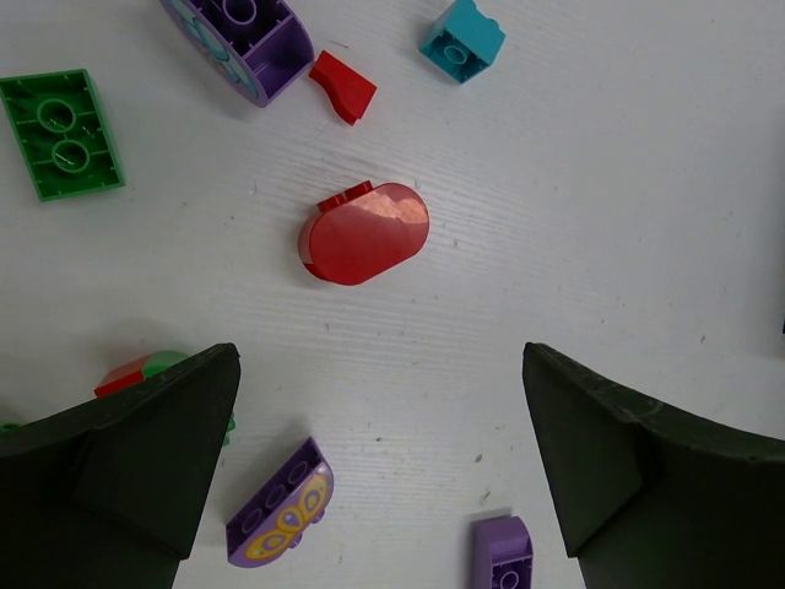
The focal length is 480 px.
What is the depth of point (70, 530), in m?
0.076
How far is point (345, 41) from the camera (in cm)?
24.9
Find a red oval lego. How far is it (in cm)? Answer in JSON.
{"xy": [366, 230], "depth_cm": 23.0}
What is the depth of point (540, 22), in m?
0.289
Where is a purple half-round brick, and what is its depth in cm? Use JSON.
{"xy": [268, 527], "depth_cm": 22.6}
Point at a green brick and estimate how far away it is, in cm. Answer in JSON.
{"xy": [53, 109], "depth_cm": 19.4}
